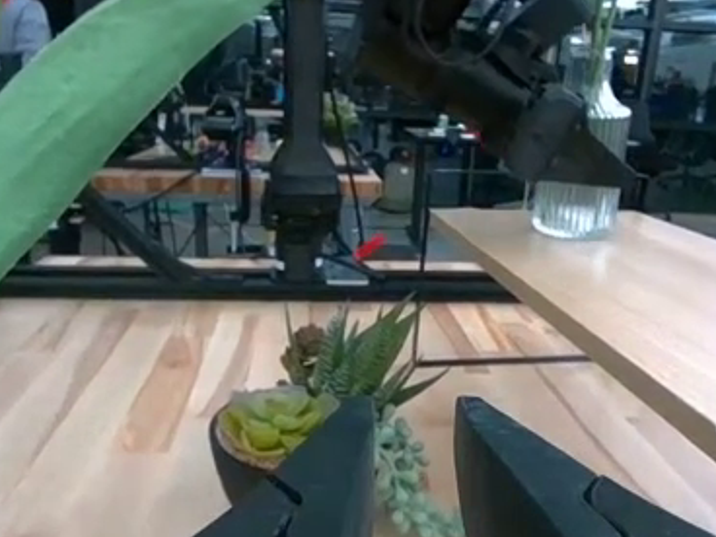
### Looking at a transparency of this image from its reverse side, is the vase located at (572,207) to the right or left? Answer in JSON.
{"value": "left"}

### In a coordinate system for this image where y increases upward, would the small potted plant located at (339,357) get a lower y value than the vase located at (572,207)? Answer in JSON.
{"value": "yes"}

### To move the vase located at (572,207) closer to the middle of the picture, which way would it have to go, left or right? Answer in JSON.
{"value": "left"}

